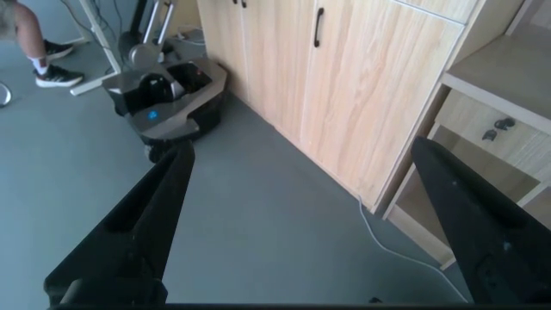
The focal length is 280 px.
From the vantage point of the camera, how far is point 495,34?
0.754 meters

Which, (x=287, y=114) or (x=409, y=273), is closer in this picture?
(x=409, y=273)

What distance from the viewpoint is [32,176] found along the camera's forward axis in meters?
1.230

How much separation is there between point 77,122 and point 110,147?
0.286m

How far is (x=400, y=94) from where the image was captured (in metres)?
0.784

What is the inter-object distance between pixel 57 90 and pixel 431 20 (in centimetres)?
186.5

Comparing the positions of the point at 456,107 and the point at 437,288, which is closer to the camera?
the point at 456,107

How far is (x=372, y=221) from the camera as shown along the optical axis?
113.5 centimetres

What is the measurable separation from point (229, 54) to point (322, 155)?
0.679 meters

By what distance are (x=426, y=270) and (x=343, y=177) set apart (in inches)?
17.70

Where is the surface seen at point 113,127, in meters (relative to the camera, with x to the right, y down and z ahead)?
(-0.817, -0.167, 1.412)

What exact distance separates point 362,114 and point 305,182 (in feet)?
1.439

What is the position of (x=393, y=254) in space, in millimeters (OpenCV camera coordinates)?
(442, 351, 1058)

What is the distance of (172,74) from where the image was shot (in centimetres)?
138.2

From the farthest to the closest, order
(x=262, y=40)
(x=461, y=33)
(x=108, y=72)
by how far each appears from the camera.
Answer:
(x=108, y=72), (x=262, y=40), (x=461, y=33)

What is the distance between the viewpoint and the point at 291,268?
3.368 feet

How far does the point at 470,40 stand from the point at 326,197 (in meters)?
0.742

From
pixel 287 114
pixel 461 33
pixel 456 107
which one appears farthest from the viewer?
pixel 287 114

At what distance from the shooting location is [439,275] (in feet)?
3.319

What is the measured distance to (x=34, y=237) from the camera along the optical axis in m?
1.060

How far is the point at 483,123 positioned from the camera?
2.206ft

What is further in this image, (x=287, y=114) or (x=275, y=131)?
(x=275, y=131)

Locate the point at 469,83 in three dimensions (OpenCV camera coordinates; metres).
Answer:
(0.447, -0.178, 0.644)
